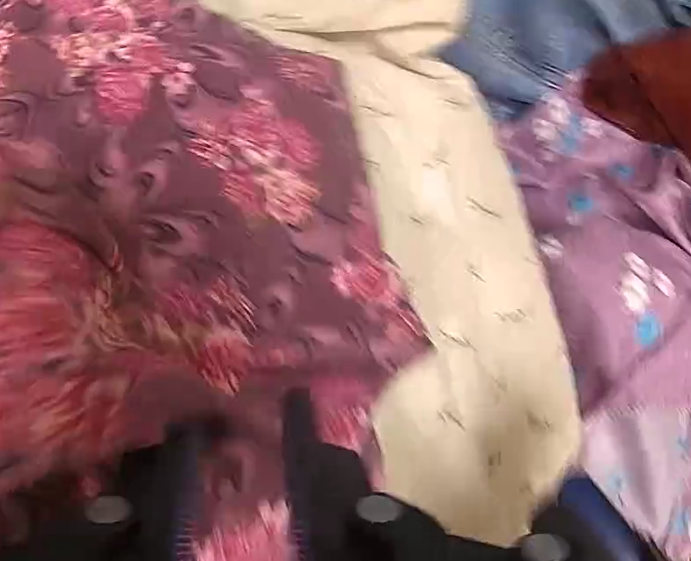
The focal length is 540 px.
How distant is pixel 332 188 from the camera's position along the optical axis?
285 millimetres

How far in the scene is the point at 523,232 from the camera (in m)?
0.394

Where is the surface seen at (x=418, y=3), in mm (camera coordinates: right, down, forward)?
(54, -177, 318)

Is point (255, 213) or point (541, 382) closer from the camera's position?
point (255, 213)

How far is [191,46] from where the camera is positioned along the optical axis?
24.8 centimetres

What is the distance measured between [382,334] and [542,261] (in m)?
0.195

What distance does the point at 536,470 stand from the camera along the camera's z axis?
0.340m

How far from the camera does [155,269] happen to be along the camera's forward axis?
8.30 inches

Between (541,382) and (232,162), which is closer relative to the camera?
(232,162)

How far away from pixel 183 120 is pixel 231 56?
53 mm

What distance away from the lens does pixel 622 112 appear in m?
0.473

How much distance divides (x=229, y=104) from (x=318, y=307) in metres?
0.110

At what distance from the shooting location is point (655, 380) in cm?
35.0

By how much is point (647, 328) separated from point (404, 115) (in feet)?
0.776

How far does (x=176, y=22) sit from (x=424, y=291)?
0.690 ft

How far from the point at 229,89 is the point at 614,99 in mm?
401

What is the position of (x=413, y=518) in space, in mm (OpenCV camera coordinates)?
(11, 36, 77)

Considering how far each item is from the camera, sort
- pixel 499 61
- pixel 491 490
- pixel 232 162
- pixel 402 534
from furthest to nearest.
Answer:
pixel 499 61
pixel 491 490
pixel 232 162
pixel 402 534

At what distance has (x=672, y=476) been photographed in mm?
338

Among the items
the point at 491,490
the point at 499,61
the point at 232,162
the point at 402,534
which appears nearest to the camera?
the point at 402,534

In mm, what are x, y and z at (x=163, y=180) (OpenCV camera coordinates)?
(-79, -44, 226)

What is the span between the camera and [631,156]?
1.573 ft

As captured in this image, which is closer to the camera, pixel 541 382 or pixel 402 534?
pixel 402 534
